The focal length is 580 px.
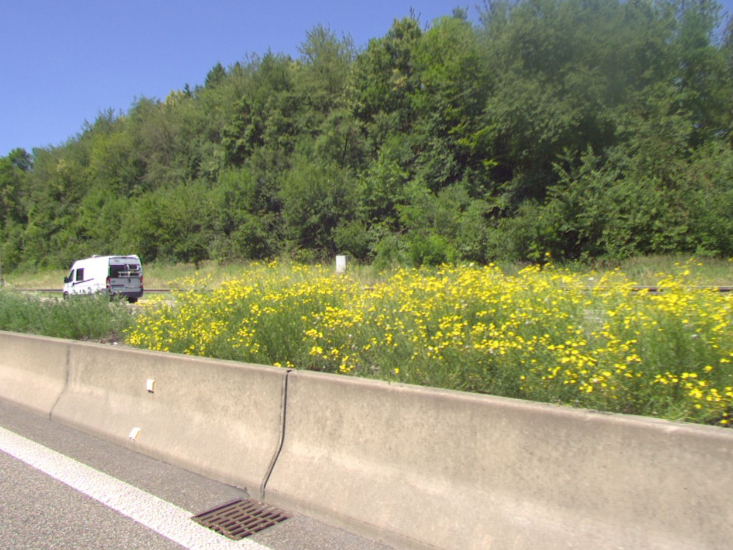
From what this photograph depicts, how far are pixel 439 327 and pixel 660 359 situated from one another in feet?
4.98

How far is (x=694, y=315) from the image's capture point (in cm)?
308

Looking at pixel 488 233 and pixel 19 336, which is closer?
pixel 19 336

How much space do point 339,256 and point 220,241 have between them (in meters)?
13.3

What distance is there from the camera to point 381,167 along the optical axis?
39.0 m

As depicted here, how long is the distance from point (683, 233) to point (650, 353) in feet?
92.2

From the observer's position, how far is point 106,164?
239 feet

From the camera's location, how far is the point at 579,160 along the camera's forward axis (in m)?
30.7

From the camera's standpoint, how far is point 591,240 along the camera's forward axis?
96.1 feet

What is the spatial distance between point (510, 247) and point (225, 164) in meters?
30.6

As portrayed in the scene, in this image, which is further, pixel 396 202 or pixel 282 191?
pixel 282 191

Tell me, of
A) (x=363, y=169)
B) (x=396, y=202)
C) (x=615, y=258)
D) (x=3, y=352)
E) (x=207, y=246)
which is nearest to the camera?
(x=3, y=352)

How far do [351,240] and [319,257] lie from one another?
4.74 metres

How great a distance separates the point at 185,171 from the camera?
62941mm

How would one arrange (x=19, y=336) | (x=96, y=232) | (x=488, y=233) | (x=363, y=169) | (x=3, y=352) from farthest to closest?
(x=96, y=232), (x=363, y=169), (x=488, y=233), (x=19, y=336), (x=3, y=352)

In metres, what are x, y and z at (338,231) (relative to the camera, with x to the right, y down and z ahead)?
(-1.82, -2.65, 36.83)

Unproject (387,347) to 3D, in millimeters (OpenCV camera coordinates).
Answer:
(154, 541, 4495)

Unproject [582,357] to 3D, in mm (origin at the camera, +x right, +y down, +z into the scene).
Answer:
(1083, 401, 3028)

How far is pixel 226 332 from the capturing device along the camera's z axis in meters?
4.95

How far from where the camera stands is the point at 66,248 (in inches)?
2679

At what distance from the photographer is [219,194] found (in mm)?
54359

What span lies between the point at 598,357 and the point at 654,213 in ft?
90.2

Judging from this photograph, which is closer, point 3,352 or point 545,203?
point 3,352
